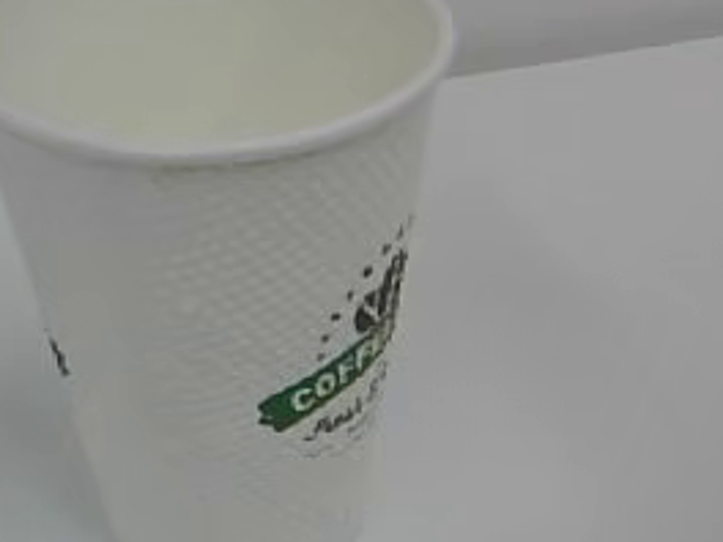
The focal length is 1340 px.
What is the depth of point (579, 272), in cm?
39.2
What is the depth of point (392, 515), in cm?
31.1
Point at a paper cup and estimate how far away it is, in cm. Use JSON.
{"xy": [217, 269], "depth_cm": 21.9}
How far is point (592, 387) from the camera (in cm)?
34.9
